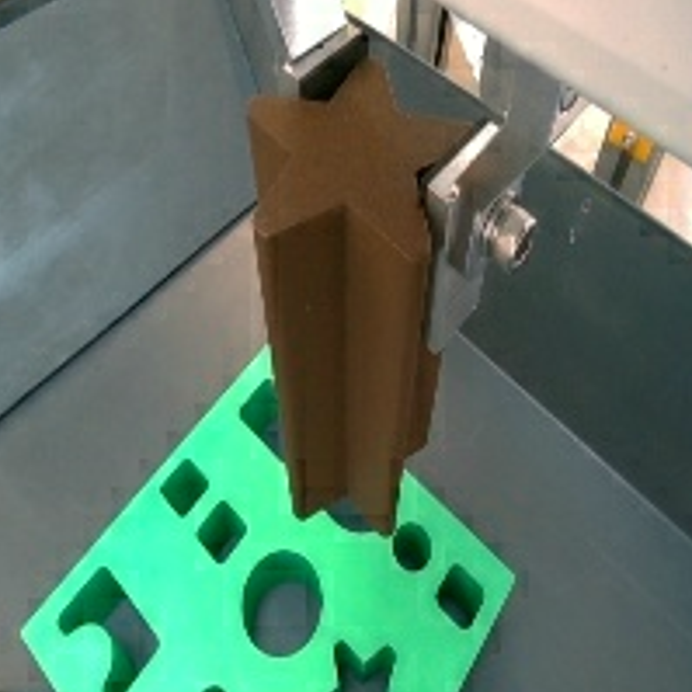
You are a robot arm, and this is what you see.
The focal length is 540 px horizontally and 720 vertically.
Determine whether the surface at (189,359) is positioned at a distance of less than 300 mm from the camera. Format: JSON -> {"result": false}
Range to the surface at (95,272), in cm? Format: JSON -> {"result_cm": 49.9}
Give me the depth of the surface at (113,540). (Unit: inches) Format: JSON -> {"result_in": 14.4}
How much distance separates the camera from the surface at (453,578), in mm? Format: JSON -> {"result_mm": 373}
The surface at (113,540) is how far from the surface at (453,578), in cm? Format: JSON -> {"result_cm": 23.5}
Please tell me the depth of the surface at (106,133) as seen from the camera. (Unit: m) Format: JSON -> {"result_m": 0.497}
